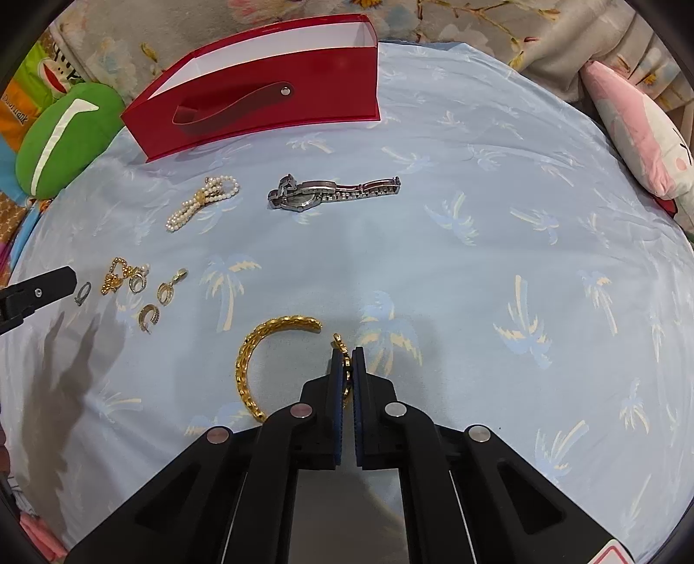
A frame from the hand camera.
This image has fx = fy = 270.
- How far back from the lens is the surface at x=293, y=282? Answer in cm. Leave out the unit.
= 15.4
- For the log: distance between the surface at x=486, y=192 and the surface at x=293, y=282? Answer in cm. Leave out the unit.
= 16.7
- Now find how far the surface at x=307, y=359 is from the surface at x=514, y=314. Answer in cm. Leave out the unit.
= 12.0
